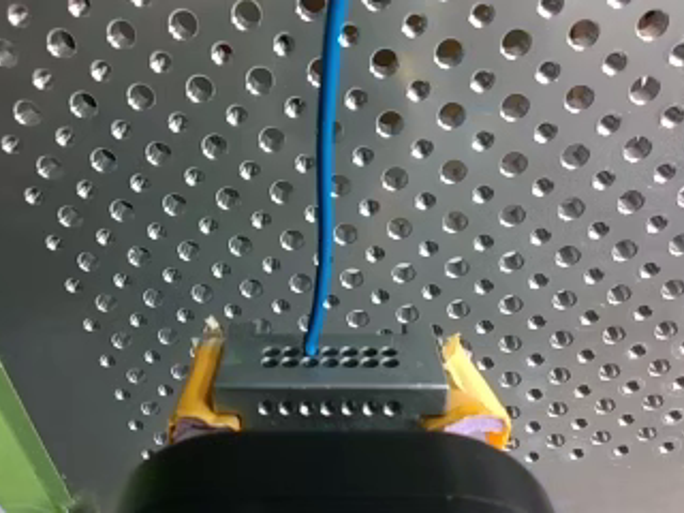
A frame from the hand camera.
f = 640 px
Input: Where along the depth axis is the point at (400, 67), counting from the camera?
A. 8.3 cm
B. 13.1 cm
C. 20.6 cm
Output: C
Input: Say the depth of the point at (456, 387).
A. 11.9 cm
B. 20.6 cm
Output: A
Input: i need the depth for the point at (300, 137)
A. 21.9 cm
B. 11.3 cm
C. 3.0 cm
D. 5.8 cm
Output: A
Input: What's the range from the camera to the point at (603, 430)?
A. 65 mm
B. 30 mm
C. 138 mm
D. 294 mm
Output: D
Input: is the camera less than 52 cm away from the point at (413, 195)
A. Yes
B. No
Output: A
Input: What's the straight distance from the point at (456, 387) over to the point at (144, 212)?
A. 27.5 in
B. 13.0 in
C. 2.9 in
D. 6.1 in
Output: D
